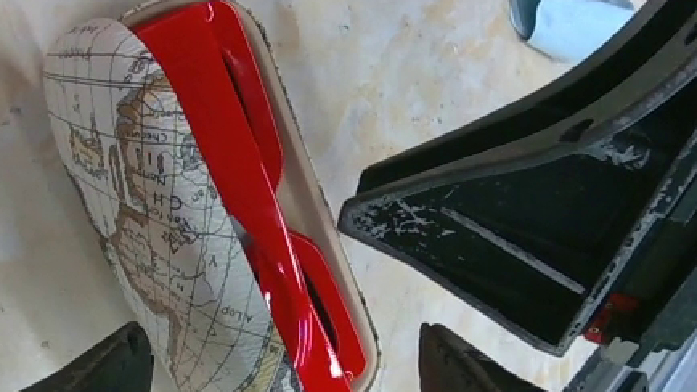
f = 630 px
* **jaw tip to the light blue cloth at pixel 567,16 distance (cm):** 30.7
